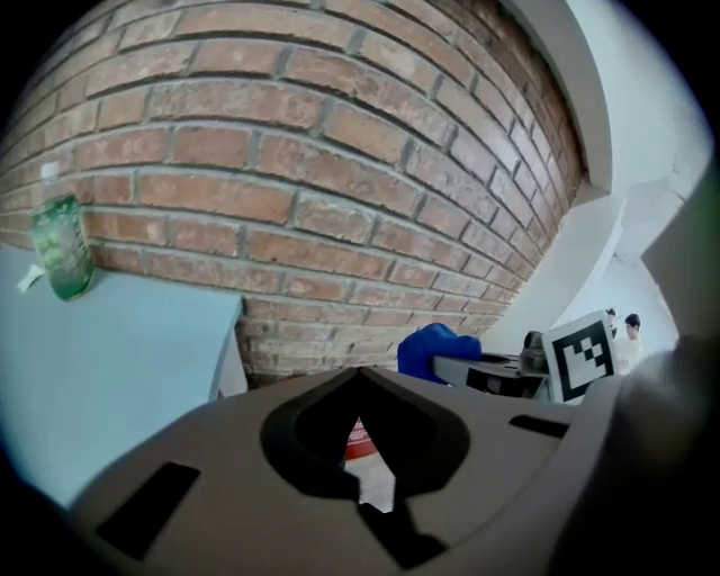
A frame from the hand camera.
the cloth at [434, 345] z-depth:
198 millimeters.
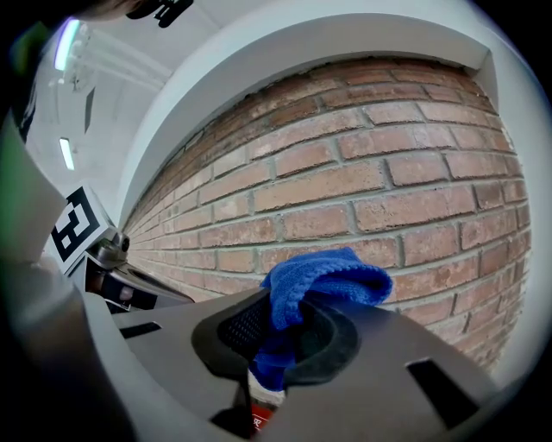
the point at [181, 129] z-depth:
310 millimeters.
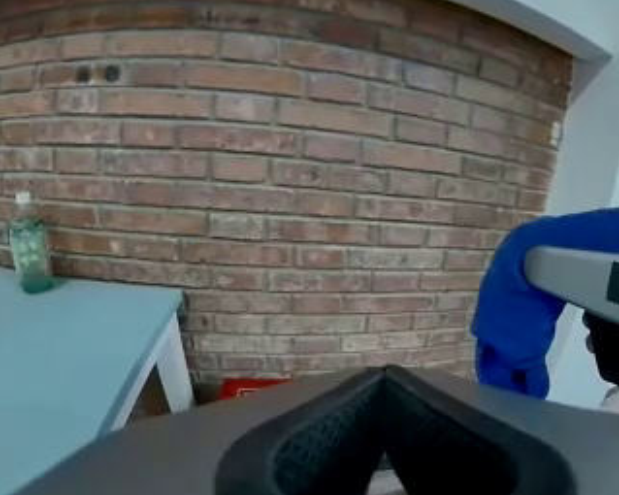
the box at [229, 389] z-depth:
677 millimeters.
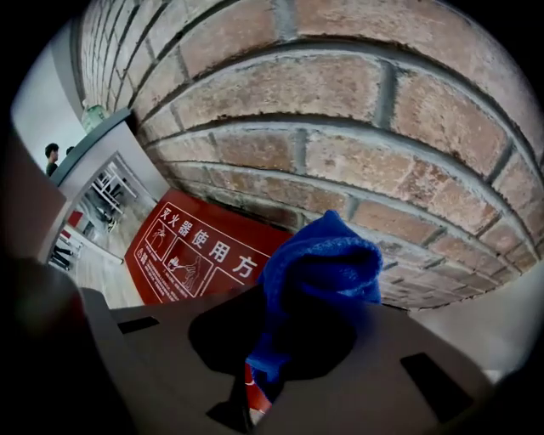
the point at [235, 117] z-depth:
113 millimeters.
